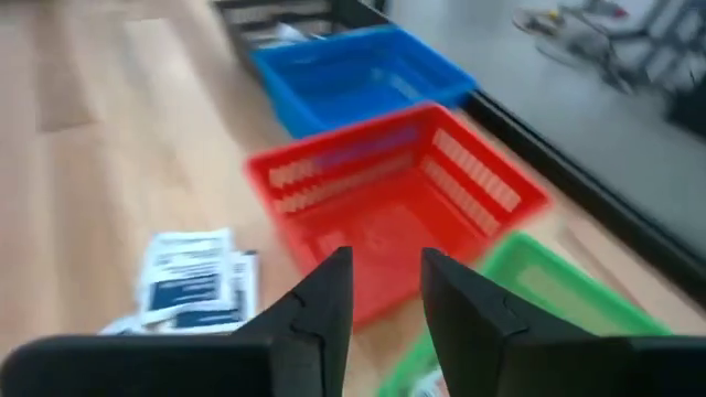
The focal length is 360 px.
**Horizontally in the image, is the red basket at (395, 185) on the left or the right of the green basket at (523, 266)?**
left

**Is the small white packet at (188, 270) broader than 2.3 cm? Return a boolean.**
true

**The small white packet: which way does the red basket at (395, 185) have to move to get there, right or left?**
left

